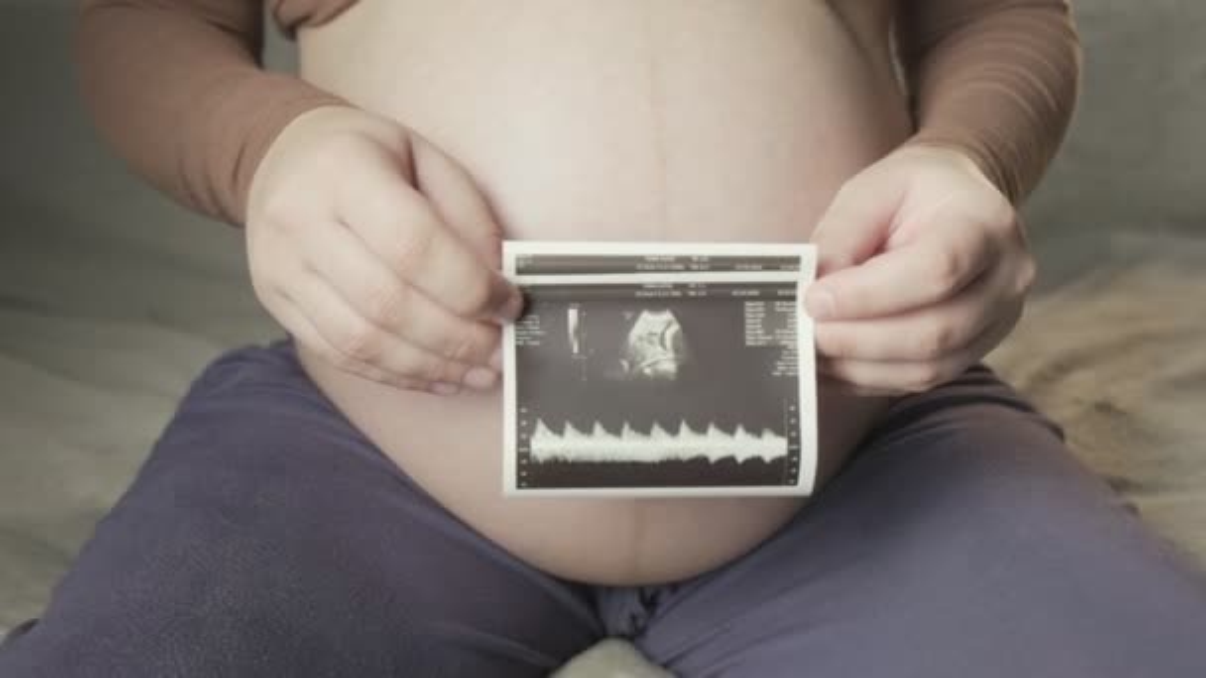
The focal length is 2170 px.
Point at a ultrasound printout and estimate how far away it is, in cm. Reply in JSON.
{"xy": [659, 369], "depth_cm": 76.1}
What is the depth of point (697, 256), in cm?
75.2
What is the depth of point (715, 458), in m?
0.76
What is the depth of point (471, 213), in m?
0.78
